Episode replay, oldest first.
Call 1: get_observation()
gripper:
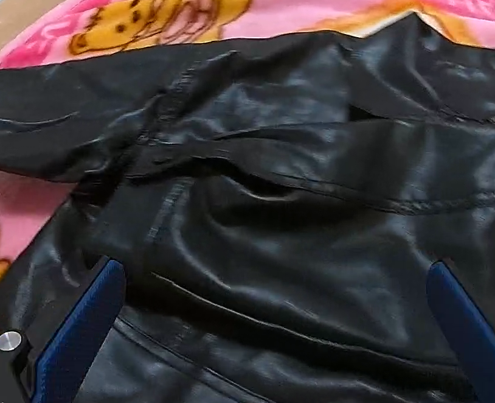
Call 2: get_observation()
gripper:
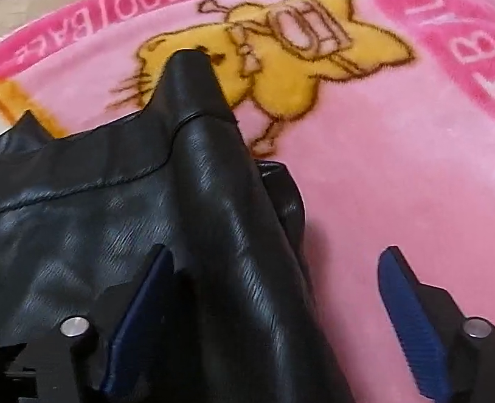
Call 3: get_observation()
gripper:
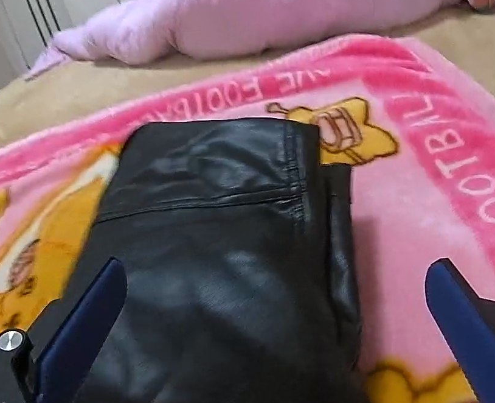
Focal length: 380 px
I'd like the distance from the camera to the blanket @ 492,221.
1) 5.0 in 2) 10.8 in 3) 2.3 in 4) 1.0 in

2

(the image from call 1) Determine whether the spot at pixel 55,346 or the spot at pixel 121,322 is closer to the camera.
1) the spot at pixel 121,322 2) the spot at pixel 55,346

2

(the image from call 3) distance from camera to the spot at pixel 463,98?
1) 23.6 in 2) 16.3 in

2

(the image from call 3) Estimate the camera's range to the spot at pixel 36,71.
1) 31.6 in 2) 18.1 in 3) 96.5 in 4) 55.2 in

4

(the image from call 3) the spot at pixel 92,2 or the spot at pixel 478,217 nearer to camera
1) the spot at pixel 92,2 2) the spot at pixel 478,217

2

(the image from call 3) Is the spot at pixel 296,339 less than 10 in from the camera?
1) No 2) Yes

2

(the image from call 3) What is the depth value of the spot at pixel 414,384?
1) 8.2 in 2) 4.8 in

1

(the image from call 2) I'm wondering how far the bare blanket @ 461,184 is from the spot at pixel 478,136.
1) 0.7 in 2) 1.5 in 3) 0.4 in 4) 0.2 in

2

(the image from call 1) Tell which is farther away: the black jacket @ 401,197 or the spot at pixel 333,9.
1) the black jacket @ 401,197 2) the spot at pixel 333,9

2

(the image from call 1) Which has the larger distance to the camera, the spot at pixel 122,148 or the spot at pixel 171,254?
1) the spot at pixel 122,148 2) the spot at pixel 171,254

1

